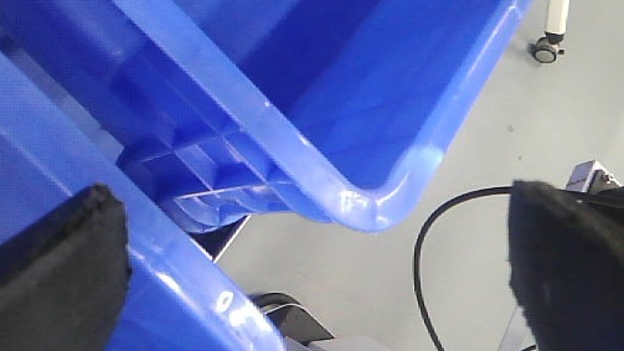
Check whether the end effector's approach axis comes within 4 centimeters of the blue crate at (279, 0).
yep
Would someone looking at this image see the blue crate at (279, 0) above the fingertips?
yep
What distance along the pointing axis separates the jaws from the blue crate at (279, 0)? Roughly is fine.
32 centimeters
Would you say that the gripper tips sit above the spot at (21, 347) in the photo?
yep
